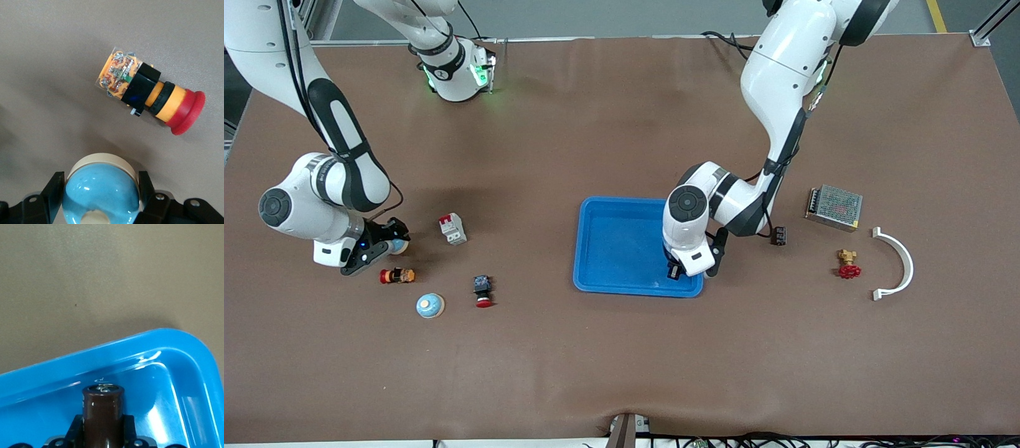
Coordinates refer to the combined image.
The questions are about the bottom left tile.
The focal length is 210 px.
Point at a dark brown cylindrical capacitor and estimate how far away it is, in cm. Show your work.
Position in the image: (102, 431)
Edges: (84, 432), (123, 432)
Apparent span = 123 − 84 = 39 px
Actual span ≈ 2.6 cm
Depth = focal length × actual span ÷ apparent span = 210 × 2.6 ÷ 39 = 14.0 cm
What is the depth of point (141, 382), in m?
0.166
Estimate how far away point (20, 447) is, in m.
0.110
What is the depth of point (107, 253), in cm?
16.0
